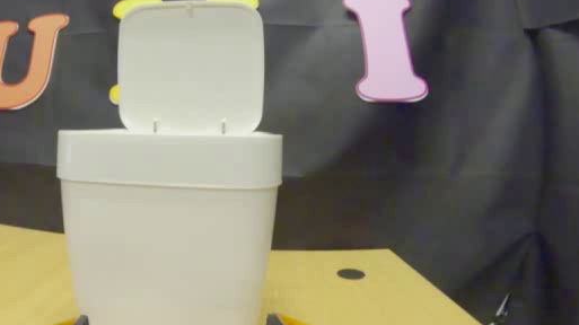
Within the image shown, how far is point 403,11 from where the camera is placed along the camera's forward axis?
74.6cm

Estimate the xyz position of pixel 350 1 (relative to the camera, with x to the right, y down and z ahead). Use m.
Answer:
(0.164, -0.408, 0.751)

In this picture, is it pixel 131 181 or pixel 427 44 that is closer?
pixel 131 181

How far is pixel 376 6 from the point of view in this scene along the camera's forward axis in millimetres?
748

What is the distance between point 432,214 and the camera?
30.99 inches

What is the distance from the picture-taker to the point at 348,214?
78.2 cm

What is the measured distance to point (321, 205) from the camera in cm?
77.3

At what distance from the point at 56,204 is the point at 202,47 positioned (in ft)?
1.967

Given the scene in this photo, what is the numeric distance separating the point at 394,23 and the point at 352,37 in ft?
0.371

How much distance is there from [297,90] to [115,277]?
0.583 meters

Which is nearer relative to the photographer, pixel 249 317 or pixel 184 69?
pixel 249 317

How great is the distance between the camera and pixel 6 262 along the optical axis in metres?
0.507

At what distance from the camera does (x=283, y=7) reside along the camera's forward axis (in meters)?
0.758

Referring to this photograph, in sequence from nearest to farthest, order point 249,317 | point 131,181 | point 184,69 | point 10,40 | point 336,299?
1. point 131,181
2. point 249,317
3. point 184,69
4. point 336,299
5. point 10,40

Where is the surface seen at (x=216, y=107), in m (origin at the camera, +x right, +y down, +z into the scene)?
(-0.089, -0.078, 0.440)

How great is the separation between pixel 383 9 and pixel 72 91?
2.489 ft

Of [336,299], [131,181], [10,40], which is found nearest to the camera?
[131,181]

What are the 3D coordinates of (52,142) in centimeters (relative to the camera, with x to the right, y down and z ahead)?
(-54.5, -5.6, 71.2)

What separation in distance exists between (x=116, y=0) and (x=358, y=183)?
74.6cm

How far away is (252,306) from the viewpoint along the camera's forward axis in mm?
305

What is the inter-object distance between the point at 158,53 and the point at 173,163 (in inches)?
9.22

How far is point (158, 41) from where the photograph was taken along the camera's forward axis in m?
0.418

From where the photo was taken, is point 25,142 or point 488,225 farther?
point 488,225
